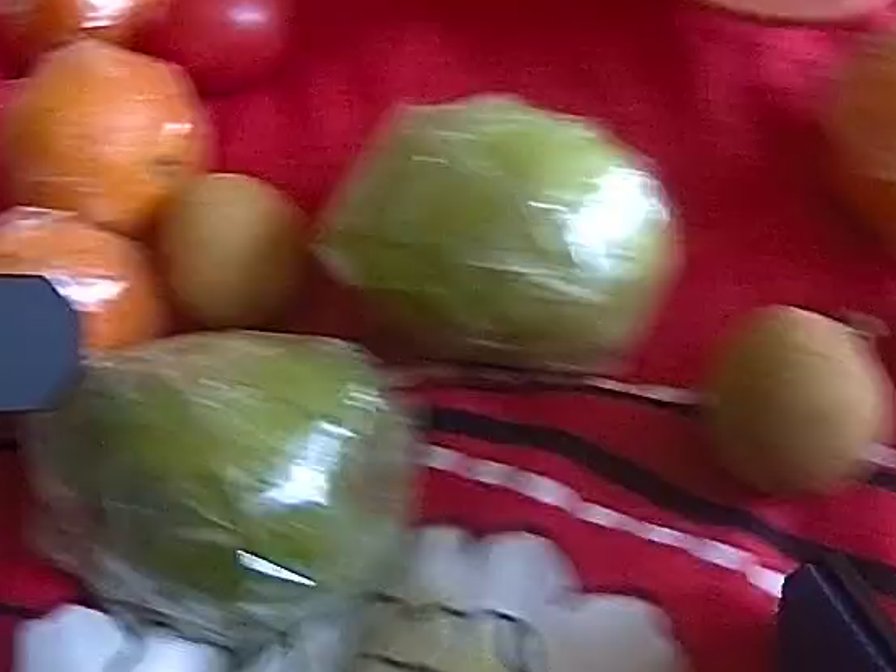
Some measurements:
**Question:** From the camera's viewpoint, on which side of the small red tomato seen at column 222, row 29 is the green fruit seen at column 491, row 227 located: right or left?
**Answer:** Right

**Question:** Which direction, right or left, would a camera pan that heads toward the small red tomato seen at column 222, row 29?
**Answer:** Left

**Question:** To crop away whatever lies beyond the green fruit seen at column 491, row 227, on the side opposite the orange seen at column 106, row 125, which edge of the image would you trim, left or right?
**Answer:** Right

**Question:** Suppose the image is rotated 180 degrees. Which of the orange seen at column 106, row 125 or the green fruit seen at column 491, row 227 would end up nearer the top edge?
**Answer:** The green fruit

